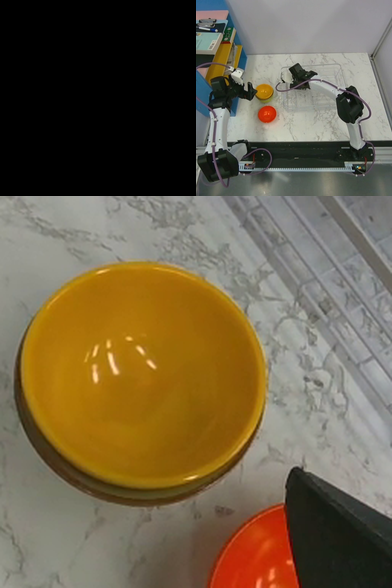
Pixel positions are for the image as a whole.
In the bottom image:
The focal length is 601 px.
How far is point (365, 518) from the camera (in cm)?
11.0
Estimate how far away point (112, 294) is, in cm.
29.3
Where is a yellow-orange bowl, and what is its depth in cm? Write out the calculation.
Pixel: (141, 373)
Opposite edges: (53, 295), (228, 471)
Size in pixels = √((228 - 53)² + (471 - 295)²) = 248 px
Actual size ≈ 11.3 cm
Distance from the camera = focal length × actual size / size in pixels = 601 × 11.3 / 248 = 27.4 cm
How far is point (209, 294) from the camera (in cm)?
28.9
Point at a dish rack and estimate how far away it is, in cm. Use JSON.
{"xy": [339, 274], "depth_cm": 39.7}
